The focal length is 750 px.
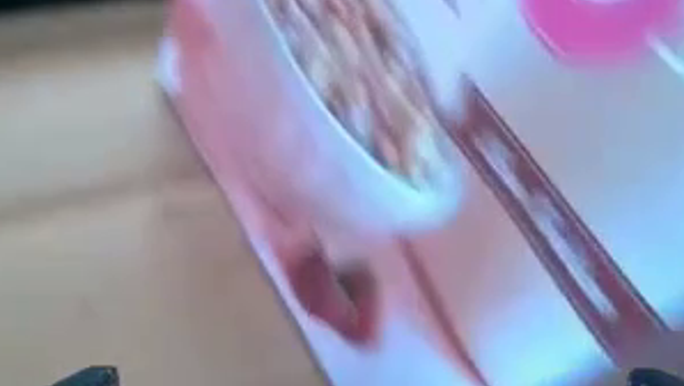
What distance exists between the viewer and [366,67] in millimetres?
213

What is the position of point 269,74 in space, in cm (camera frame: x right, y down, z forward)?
(-2.4, -3.8, 24.8)

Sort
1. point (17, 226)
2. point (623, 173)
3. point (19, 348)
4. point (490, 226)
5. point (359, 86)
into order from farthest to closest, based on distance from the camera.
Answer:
point (17, 226) > point (19, 348) > point (359, 86) > point (490, 226) > point (623, 173)

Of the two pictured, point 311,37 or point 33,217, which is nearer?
point 311,37

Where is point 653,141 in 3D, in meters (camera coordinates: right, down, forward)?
(0.060, -0.010, 0.148)

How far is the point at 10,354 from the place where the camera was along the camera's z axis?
24.2 centimetres

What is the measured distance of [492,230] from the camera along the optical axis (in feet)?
0.62

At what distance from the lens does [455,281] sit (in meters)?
0.21

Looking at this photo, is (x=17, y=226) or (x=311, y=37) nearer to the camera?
(x=311, y=37)

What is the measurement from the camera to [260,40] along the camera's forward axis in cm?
24.8

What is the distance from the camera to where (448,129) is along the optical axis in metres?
0.19

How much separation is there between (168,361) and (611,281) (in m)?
0.16

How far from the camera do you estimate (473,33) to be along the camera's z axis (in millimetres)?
179

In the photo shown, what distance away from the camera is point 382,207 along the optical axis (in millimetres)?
223

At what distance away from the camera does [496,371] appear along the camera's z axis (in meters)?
0.20

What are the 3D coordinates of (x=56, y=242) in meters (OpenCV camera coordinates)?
(-0.106, 0.018, 0.272)

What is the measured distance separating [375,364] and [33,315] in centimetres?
12.0

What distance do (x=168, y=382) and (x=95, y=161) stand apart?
98 mm

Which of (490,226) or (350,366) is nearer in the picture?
(490,226)

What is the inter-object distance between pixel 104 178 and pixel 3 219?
0.04 meters

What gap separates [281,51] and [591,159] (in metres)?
0.11

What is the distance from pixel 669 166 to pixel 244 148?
0.526 ft

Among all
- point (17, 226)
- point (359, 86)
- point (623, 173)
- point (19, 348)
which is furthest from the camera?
point (17, 226)
